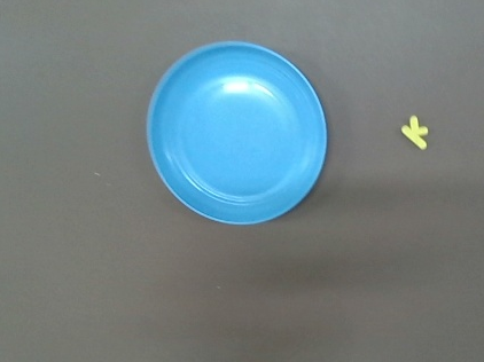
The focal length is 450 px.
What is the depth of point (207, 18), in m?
0.48
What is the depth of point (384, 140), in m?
0.50
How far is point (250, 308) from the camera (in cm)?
56.9
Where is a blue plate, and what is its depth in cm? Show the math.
Position in the image: (236, 132)
Opposite edges: (237, 41), (237, 223)
Apparent size = 223 - 41 = 182 px
Real size ≈ 19.7 cm
Distance from the camera = focal length · real size / apparent size = 450 · 19.7 / 182 = 48.7 cm
